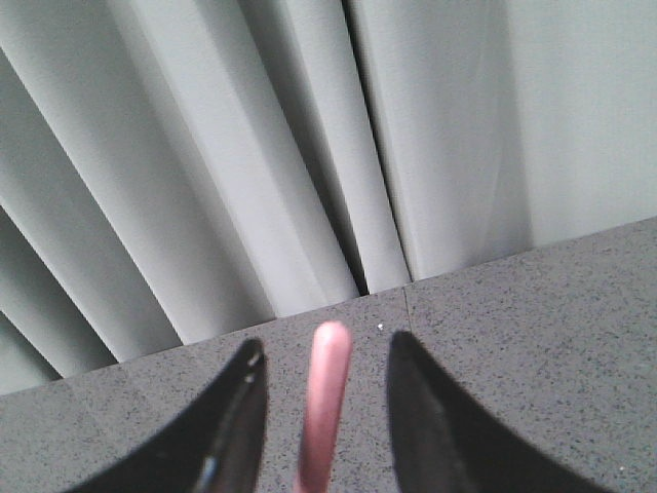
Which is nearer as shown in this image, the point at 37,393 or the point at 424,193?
the point at 424,193

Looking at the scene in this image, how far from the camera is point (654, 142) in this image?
1.300ft

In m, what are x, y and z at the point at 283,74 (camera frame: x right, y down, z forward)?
(-0.033, -0.129, 0.410)

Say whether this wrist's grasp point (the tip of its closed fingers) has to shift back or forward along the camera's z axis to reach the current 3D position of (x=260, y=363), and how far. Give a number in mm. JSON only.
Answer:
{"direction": "back", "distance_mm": 19}

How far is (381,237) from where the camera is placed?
1.458 feet

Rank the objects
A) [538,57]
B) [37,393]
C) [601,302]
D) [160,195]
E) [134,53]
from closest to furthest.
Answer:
[601,302] < [538,57] < [134,53] < [160,195] < [37,393]

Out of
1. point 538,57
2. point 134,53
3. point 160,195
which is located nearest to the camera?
point 538,57

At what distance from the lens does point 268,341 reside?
467 millimetres

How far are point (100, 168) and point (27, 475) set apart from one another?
0.874 feet

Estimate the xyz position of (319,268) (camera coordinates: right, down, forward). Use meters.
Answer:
(-0.005, 0.032, 0.470)

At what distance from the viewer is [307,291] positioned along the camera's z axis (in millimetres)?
488

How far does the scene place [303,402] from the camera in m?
0.387

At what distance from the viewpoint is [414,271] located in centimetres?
46.5

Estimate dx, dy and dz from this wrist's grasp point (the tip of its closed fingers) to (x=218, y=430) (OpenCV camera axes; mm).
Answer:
(-19, -3, -42)

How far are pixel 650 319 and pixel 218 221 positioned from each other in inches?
14.24

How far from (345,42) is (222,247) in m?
0.237

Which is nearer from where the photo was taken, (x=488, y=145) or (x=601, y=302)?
(x=601, y=302)

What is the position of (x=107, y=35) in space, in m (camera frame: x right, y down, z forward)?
(-0.175, -0.160, 0.410)

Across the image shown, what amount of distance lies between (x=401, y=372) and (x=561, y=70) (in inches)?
14.85

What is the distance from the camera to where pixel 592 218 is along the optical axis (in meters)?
0.450

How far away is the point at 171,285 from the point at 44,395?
7.39 inches

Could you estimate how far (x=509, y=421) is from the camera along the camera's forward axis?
12.37 inches

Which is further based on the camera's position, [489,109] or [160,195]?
[160,195]

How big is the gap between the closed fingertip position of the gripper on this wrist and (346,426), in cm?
26.1

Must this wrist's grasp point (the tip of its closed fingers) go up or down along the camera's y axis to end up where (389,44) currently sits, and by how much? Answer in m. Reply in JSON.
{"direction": "up", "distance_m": 0.167}

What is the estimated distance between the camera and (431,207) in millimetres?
428

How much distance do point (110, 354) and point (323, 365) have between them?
52.9 centimetres
